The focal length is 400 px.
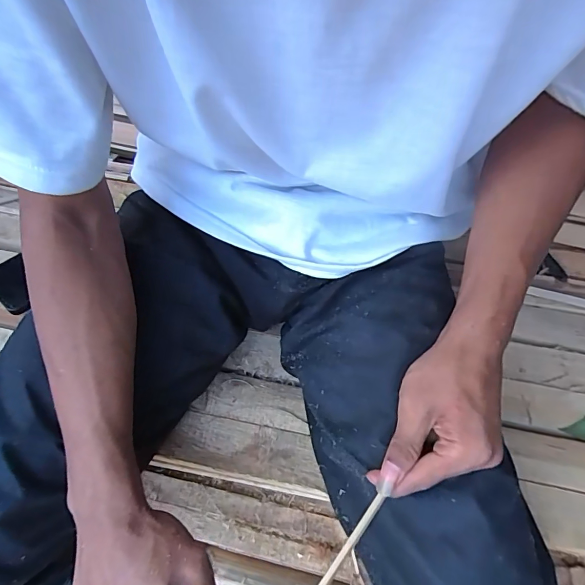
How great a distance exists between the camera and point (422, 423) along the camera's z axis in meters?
0.283

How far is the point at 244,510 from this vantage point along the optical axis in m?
0.435

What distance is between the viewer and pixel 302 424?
40.8cm

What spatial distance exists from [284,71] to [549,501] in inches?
17.42

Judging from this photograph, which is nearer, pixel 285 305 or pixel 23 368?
pixel 23 368

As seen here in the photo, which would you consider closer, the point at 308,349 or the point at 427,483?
the point at 427,483

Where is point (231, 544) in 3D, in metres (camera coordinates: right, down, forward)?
(-0.070, 0.279, 0.422)

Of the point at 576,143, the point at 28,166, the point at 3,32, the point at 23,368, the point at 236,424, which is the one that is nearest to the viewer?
the point at 3,32

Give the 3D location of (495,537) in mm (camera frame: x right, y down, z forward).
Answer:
(136, 169, 288)

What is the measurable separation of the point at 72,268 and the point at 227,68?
0.556ft

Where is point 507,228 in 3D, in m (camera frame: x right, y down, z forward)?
(0.157, -0.047, 0.324)

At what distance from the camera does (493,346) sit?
0.297 m

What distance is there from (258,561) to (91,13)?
1.627 ft

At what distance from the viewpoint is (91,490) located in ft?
0.845

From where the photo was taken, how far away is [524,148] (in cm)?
34.8

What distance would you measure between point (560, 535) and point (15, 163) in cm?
54.4

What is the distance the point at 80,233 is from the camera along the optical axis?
27.7 cm

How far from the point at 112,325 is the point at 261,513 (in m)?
0.288

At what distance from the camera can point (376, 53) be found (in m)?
0.231

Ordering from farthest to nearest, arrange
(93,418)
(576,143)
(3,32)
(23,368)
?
(576,143), (23,368), (93,418), (3,32)

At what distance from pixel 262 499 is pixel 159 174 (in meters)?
0.373

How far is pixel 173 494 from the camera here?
431 mm

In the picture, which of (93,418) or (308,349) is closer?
(93,418)
